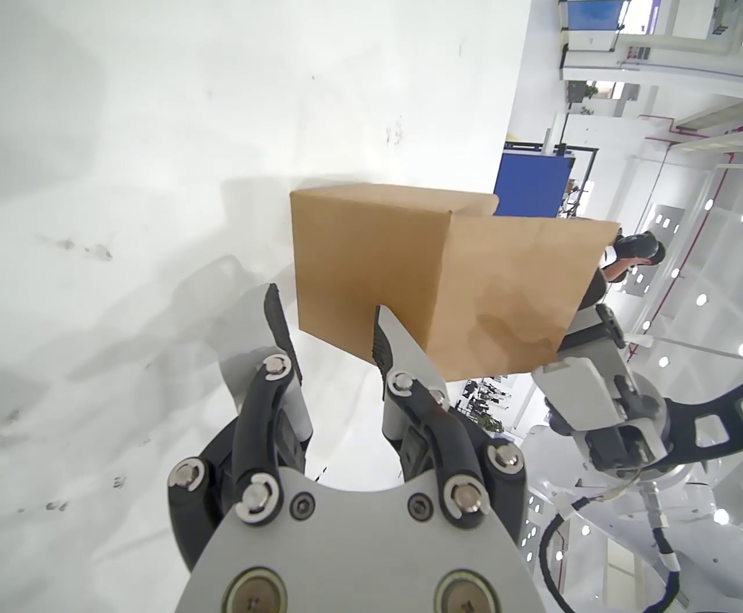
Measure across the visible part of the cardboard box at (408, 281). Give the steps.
True size ≈ 14.3 cm
Endpoints: (296, 271), (581, 297)
Size in pixels = √((581 − 296)² + (297 − 271)²) = 286 px
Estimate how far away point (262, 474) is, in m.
0.060
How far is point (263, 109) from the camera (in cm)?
10.6
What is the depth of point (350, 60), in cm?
13.5
